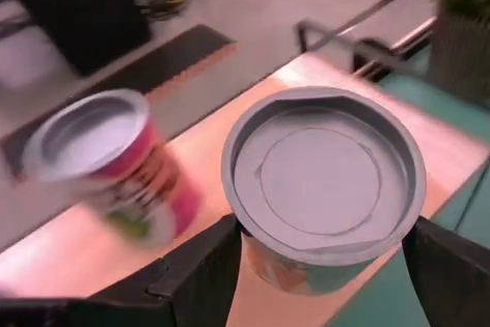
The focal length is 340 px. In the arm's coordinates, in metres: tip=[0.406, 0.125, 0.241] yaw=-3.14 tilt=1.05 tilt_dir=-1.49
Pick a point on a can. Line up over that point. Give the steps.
Can: pixel (94, 148)
Spot straight below the gripper: (323, 230)
Offset right in the image ≈ -0.120 m
Offset up in the image ≈ 0.068 m
Image right, in the arm's axes = (cos(yaw), sin(yaw)) = (cos(-3.14), sin(-3.14)) = (-1.000, -0.002)
Image up, in the arm's axes = (-sin(yaw), cos(yaw)) = (0.002, -1.000)
Move = offset right × image right + offset up × image up = -0.120 × (-1.000, -0.002) + 0.068 × (0.002, -1.000) = (0.120, -0.068) m
Goal = tip + move = (0.406, 0.125) + (0.120, -0.068) = (0.526, 0.057) m
Distance to move = √(0.120² + (-0.068)²) = 0.138 m
Lined up already (within 0.02 m)? 0.138 ≥ 0.02, so no
